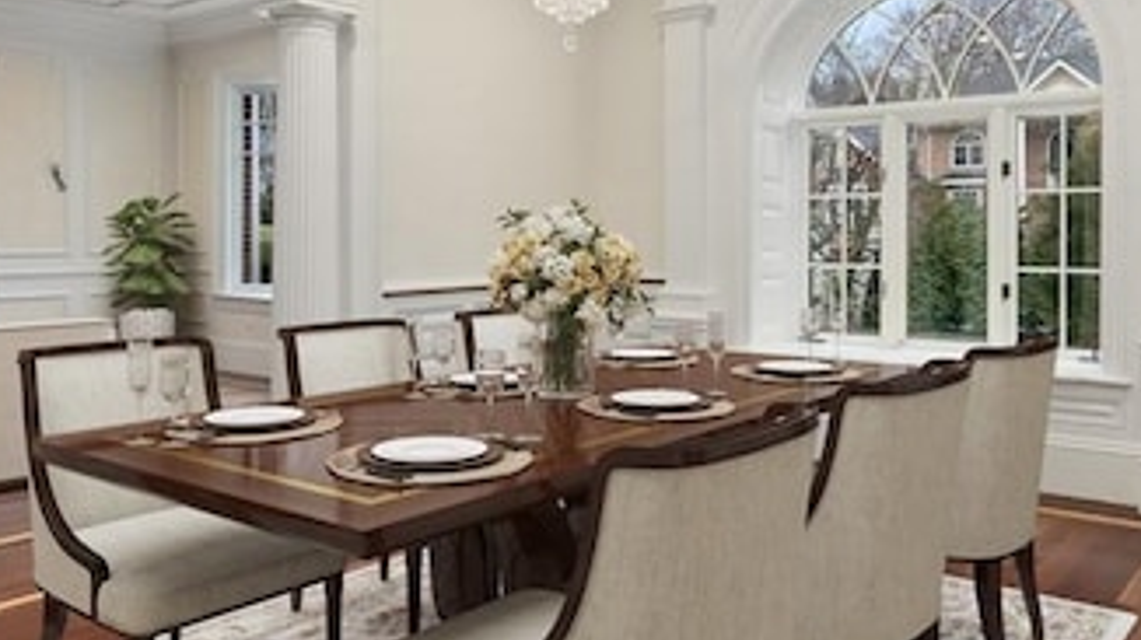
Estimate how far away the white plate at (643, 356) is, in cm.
355.5
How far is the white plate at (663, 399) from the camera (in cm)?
267.4
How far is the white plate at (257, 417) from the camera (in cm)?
239.8
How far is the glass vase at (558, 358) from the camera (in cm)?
279.3
